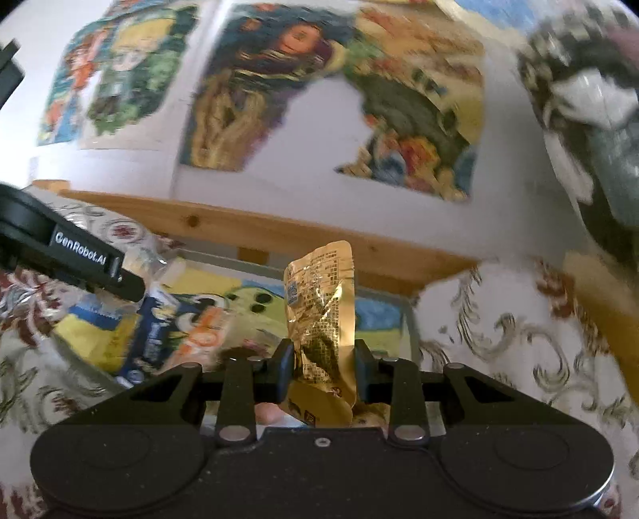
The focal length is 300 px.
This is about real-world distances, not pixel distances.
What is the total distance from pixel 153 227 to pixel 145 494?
1.599 ft

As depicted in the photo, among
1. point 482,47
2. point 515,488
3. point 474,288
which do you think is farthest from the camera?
point 482,47

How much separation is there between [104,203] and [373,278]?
494mm

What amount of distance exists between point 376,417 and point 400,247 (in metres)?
0.28

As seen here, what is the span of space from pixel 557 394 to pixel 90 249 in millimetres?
313

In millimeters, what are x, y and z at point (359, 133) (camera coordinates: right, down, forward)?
(61, -234, 454)

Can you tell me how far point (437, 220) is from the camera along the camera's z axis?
47.8cm

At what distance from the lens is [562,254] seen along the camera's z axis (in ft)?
1.53

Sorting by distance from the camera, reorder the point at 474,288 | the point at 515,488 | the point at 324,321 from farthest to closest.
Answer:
the point at 474,288 → the point at 324,321 → the point at 515,488

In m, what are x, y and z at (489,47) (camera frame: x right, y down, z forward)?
(0.329, -0.450, 0.389)

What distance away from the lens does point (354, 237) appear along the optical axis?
0.43m

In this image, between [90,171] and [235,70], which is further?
[90,171]

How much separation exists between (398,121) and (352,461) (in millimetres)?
508

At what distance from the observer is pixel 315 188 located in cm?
47.9

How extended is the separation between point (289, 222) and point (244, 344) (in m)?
0.22

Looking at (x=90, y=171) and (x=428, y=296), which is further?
(x=90, y=171)

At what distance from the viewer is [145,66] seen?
1.405 feet

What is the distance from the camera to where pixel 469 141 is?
441 mm

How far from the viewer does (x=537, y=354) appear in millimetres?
206

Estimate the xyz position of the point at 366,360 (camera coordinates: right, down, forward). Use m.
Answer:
(0.017, 0.032, 0.110)

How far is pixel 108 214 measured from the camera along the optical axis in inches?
14.25

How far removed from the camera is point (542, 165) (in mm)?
437

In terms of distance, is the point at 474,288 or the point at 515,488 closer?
the point at 515,488
